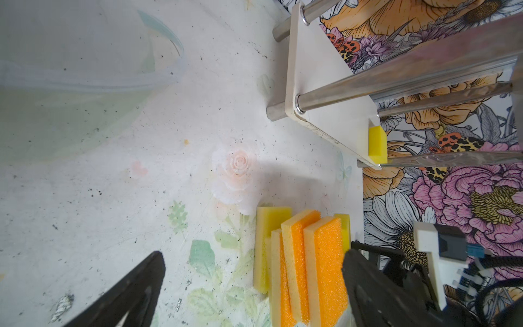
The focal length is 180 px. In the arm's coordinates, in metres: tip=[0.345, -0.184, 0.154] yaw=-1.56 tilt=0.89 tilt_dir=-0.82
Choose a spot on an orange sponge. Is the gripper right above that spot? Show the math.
Orange sponge: at (322, 234)
Spot straight below the gripper: (166, 216)
Error right in the image ~ 0.147 m
Error up in the image ~ -0.026 m
Image right, in the arm's axes = (cos(yaw), sin(yaw)) = (cos(-1.56), sin(-1.56)) = (0.011, -1.000)
Image up, in the arm's axes = (-sin(yaw), cos(yaw)) = (1.000, 0.011)
Move = error right * image right + error up * image up = 0.147 * (0.011, -1.000) + (-0.026) * (1.000, 0.011) = (-0.024, -0.147) m
Goal = tip + move = (0.345, -0.184) + (-0.024, -0.147) = (0.321, -0.331) m
Length of the move = sqrt((-0.024)**2 + (-0.147)**2) = 0.149 m
Lined up (within 0.02 m)? 0.149 >= 0.02, so no
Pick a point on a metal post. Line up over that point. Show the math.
Metal post: at (278, 34)
Spot straight below the gripper: (166, 216)
Error right in the image ~ 0.195 m
Error up in the image ~ 0.299 m
Image right, in the arm's axes = (cos(yaw), sin(yaw)) = (cos(-1.56), sin(-1.56)) = (0.011, -1.000)
Image up, in the arm's axes = (-sin(yaw), cos(yaw)) = (1.000, 0.011)
Move = error right * image right + error up * image up = 0.195 * (0.011, -1.000) + 0.299 * (1.000, 0.011) = (0.301, -0.192) m
Goal = tip + move = (0.345, -0.184) + (0.301, -0.192) = (0.646, -0.376) m
Length of the move = sqrt(0.301**2 + (-0.192)**2) = 0.357 m
Lined up before moving (within 0.02 m)? 0.357 >= 0.02, so no
